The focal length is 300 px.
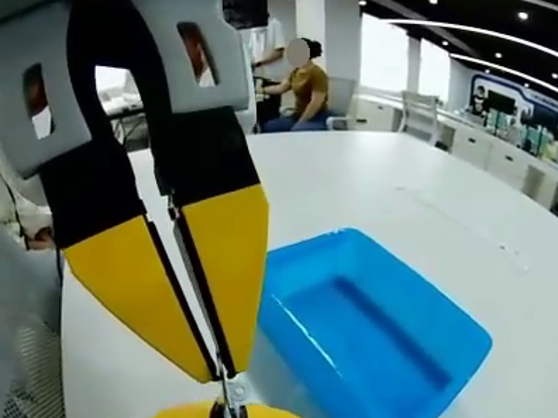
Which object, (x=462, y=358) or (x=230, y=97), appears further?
(x=462, y=358)

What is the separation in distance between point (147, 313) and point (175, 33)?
0.239 feet

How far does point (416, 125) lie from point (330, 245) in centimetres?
286.4

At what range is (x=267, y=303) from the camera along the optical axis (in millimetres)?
200

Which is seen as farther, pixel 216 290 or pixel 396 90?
pixel 396 90

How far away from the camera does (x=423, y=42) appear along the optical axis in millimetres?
4956

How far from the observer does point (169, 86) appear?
66mm

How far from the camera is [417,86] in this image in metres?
5.364

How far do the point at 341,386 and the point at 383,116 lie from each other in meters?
3.252

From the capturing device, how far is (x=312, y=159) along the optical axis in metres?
0.649

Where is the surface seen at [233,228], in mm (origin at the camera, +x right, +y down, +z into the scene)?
(-10, 4, 67)

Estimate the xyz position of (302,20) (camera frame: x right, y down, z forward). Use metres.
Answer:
(0.439, -2.653, 3.561)

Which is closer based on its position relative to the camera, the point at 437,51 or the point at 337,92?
the point at 337,92

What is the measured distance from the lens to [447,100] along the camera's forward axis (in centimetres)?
574.2

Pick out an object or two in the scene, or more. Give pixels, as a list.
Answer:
- tweezers (227, 396)

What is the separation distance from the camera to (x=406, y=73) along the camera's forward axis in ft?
16.675

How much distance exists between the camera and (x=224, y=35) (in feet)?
0.240

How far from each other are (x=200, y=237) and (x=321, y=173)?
0.521 meters
